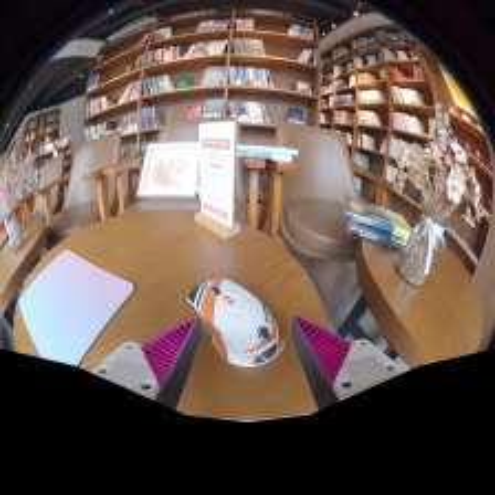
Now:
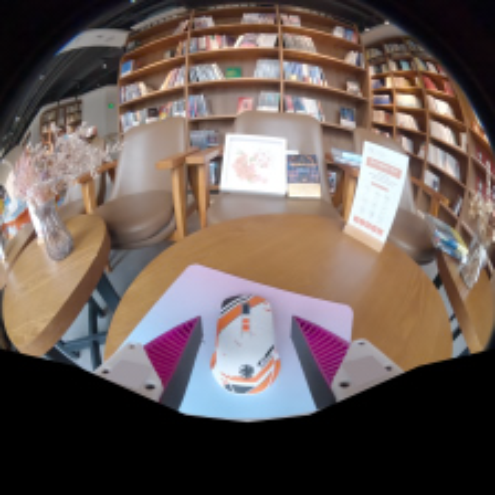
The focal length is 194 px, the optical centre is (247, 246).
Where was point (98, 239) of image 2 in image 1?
[35, 238]
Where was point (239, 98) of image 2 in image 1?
[189, 107]
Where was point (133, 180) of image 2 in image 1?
[81, 191]
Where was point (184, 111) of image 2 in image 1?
[136, 124]
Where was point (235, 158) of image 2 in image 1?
[154, 165]
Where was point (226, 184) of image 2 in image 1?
[144, 190]
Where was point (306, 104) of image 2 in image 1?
[249, 109]
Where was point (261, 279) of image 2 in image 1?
[92, 259]
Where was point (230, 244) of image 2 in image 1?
[94, 236]
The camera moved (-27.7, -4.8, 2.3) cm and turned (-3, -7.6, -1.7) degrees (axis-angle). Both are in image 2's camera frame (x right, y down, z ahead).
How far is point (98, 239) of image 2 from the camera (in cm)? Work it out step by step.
Match in image 1: (35, 238)
Lens distortion: too large to triangulate
Depth ≈ 36.5 cm
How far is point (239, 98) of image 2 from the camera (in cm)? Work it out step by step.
Match in image 1: (189, 107)
Lens distortion: too large to triangulate
Depth ≈ 149.4 cm
